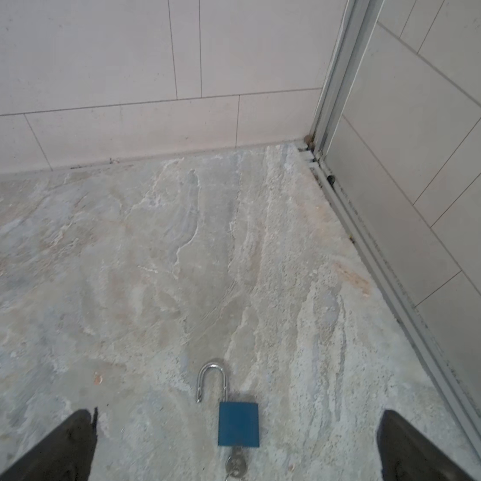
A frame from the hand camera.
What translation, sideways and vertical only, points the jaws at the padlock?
right 1.2 centimetres, down 16.1 centimetres
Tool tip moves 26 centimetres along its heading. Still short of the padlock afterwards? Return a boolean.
false
